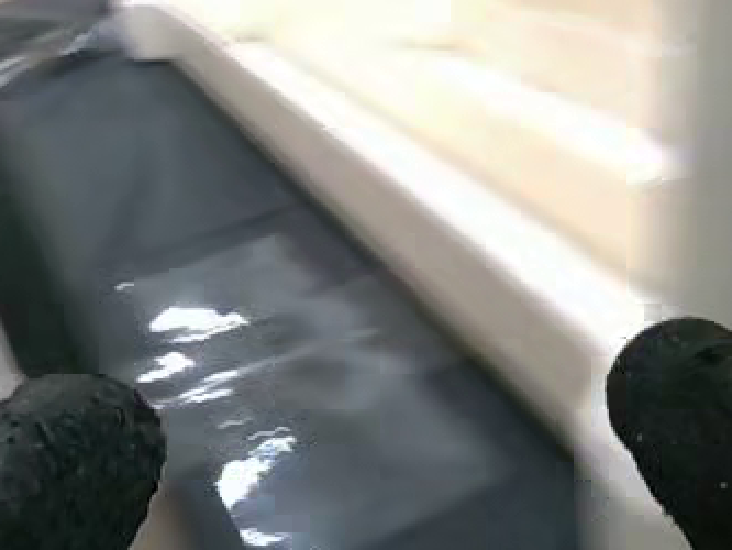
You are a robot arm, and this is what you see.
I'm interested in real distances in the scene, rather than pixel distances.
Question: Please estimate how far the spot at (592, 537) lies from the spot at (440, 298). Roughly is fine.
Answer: 0.09 metres.

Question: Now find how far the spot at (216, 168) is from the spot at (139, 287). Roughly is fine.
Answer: 0.09 metres.

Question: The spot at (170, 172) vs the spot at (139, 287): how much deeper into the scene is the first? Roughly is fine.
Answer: 0.08 metres.

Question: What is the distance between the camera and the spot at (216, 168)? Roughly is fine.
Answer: 0.36 metres.

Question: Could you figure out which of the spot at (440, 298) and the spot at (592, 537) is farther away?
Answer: The spot at (440, 298).

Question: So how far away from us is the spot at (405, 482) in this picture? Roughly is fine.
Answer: 0.19 metres.

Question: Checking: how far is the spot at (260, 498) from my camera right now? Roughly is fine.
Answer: 0.19 metres.

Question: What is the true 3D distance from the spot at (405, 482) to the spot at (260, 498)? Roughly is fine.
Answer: 0.03 metres.

